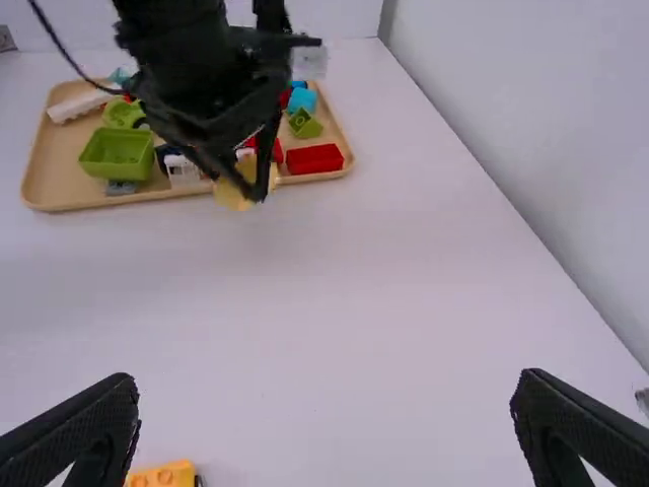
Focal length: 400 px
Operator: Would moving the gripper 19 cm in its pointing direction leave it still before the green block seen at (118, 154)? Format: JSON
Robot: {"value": true}
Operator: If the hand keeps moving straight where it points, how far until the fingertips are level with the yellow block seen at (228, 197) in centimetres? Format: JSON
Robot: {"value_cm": 24.9}
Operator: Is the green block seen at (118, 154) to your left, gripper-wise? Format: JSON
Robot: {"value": true}
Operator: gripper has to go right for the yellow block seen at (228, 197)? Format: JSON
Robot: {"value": false}
